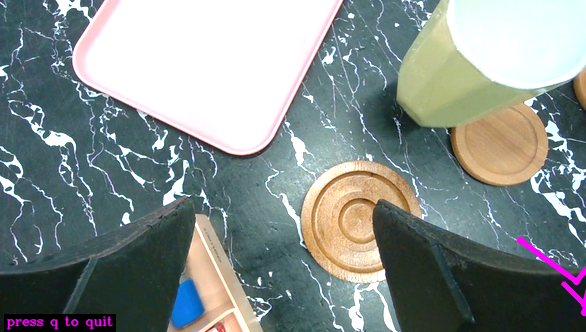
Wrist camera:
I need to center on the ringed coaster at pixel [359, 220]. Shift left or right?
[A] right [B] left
A
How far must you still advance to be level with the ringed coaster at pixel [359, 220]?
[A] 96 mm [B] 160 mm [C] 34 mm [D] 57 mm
D
